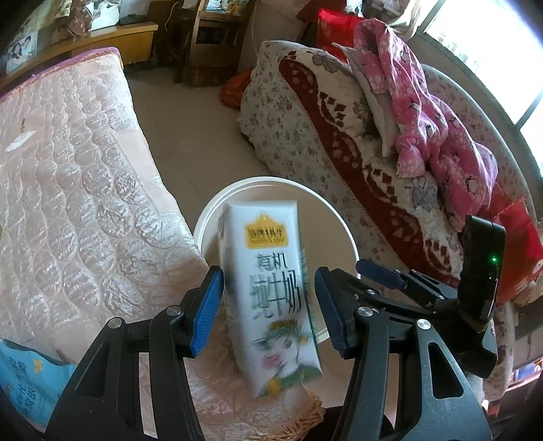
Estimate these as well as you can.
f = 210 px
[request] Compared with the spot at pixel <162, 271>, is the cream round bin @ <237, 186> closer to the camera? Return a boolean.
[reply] false
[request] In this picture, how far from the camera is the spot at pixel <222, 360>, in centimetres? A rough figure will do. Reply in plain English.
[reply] The distance from the camera to the spot at pixel <222, 360> is 12 cm.
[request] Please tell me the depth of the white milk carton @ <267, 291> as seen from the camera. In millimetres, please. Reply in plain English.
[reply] The range from the camera to the white milk carton @ <267, 291> is 106 mm.
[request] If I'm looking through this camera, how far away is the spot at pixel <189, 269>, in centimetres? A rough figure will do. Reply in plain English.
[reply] The distance between the lens and the spot at pixel <189, 269> is 15 cm.
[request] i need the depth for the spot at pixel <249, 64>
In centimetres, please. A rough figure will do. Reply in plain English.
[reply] Relative to the camera, the spot at pixel <249, 64> sits at a depth of 110 cm.
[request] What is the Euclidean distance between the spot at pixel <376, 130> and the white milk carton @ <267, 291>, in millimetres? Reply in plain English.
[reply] The vector from the spot at pixel <376, 130> to the white milk carton @ <267, 291> has a length of 621 mm.
